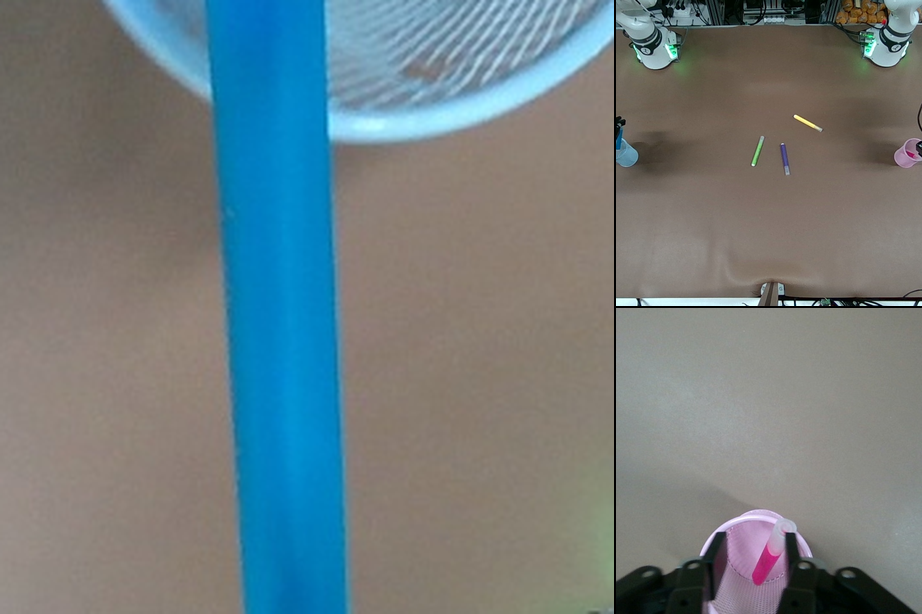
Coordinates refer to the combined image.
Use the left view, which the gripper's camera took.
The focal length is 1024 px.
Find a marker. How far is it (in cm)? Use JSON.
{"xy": [275, 352], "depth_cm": 12.8}
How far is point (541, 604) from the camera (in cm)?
57.1
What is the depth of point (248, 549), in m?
0.138
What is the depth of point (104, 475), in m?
0.421
